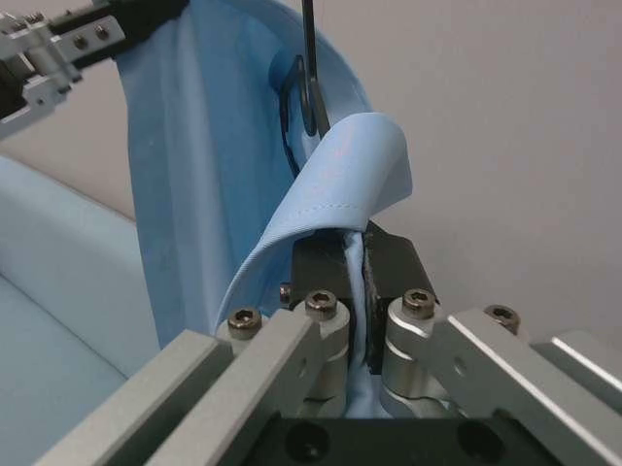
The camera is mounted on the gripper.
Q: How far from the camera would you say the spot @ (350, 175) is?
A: Approximately 168 millimeters
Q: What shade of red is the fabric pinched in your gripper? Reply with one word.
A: Blue
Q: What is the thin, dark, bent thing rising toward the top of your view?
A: It looks like a dark wire, possibly the hook of a hanger.
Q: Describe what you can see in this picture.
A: A metal gripper with black fingertips pinches a piece of light blue fabric that hangs near a dark bent wire, with another metal and black mechanism at the upper left and a plain pale wall behind.
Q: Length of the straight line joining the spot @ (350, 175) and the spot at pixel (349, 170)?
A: Approximately 3 millimeters
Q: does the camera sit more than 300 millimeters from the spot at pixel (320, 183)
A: No
